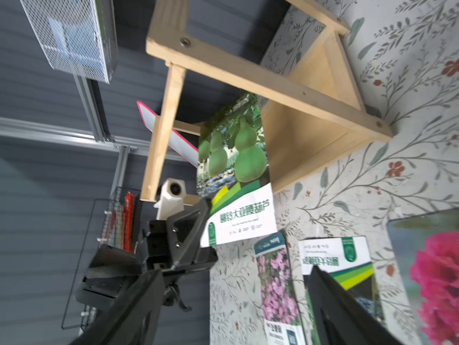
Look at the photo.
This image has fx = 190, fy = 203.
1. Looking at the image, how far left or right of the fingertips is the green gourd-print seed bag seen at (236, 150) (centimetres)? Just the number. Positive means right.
-0.4
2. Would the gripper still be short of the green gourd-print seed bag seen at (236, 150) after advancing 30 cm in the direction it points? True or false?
false
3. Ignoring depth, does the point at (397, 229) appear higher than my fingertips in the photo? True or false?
true
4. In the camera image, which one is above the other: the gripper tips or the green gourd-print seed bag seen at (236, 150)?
the green gourd-print seed bag seen at (236, 150)
